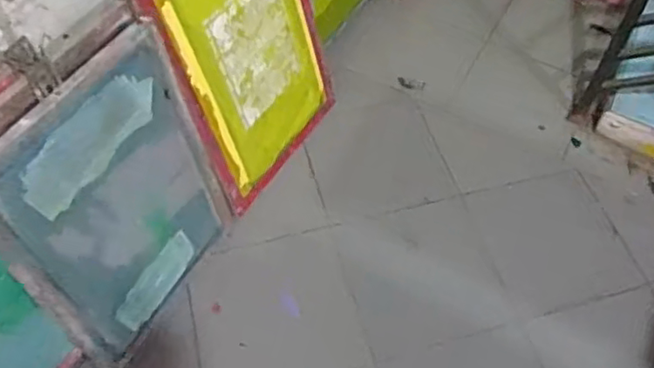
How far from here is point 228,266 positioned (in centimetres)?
180.6

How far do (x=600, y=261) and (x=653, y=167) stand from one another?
0.448m

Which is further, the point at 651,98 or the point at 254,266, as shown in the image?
the point at 651,98

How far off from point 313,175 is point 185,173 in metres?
0.501

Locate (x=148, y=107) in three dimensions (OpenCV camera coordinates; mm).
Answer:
(-380, -166, 1372)

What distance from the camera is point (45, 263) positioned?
1285mm

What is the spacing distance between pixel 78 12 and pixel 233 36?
0.484 m

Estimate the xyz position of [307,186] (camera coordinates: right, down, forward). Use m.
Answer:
(-0.057, 0.003, 1.962)

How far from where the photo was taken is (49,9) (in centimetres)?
120.7

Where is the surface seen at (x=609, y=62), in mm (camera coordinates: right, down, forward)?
(963, -415, 2074)

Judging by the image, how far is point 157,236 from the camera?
1.556 meters

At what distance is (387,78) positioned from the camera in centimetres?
228.0

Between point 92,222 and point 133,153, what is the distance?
0.543 feet

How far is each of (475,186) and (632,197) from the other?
1.626 ft

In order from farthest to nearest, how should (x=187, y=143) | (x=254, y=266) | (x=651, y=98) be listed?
(x=651, y=98) > (x=254, y=266) > (x=187, y=143)

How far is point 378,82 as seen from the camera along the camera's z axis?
7.396ft

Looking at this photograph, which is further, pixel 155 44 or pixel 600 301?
pixel 600 301

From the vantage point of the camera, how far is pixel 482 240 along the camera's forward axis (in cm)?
199.8

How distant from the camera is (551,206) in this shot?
202.3 centimetres

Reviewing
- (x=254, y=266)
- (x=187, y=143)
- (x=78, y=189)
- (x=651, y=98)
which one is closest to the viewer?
(x=78, y=189)

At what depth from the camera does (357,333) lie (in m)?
1.770

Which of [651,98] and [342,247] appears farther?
[651,98]

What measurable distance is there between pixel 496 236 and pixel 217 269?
868 mm
